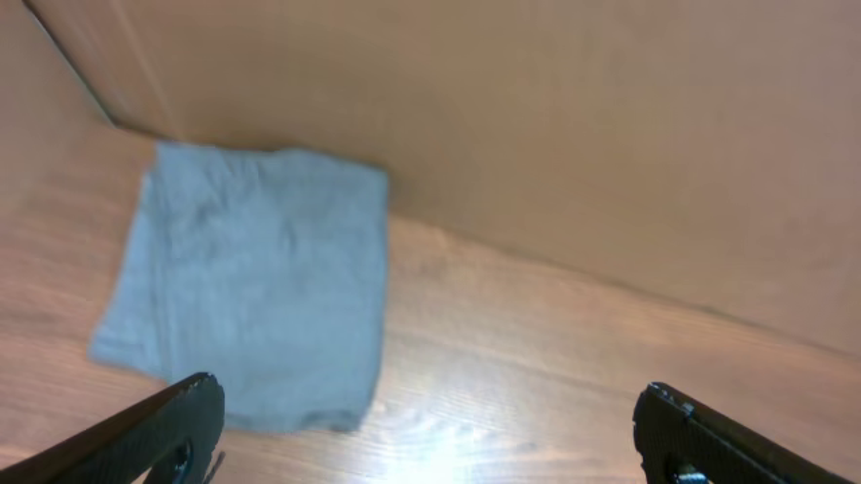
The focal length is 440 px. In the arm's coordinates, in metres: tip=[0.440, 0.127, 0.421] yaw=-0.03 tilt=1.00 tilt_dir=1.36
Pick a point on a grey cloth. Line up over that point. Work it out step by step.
Grey cloth: pixel (249, 301)
Spot straight below the gripper: (321, 471)
Error right in the image: about -0.097 m
Error up in the image: about 0.153 m
Image right, in the arm's axes = (cos(yaw), sin(yaw)) = (cos(-0.03), sin(-0.03)) = (1.000, -0.030)
Image up, in the arm's axes = (-sin(yaw), cos(yaw)) = (0.030, 1.000)
Move = error right * image right + error up * image up = -0.097 * (1.000, -0.030) + 0.153 * (0.030, 1.000) = (-0.092, 0.156) m
New position = tip + move = (0.440, 0.127) + (-0.092, 0.156) = (0.348, 0.283) m
Distance to move = sqrt((-0.092)^2 + 0.156^2) = 0.181 m
Lined up to begin with (within 0.02 m)? 0.181 >= 0.02, so no
